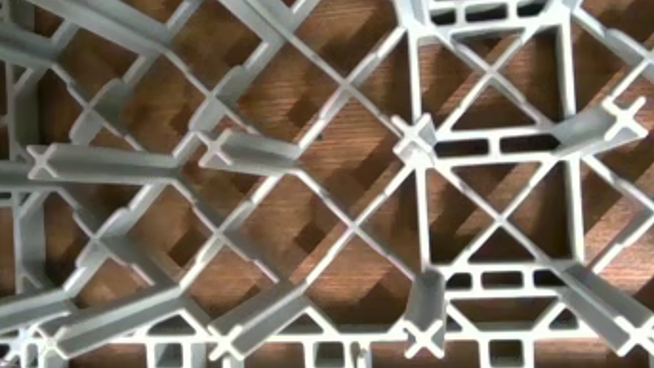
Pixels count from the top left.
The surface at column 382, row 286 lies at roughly 25.4 centimetres from the camera.
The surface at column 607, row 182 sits 23.3 centimetres from the camera.
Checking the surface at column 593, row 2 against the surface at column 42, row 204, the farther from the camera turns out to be the surface at column 42, row 204.
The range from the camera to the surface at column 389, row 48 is 23.7 centimetres.
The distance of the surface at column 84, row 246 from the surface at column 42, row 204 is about 2.7 centimetres.
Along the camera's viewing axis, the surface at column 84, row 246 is 28.0 centimetres out.
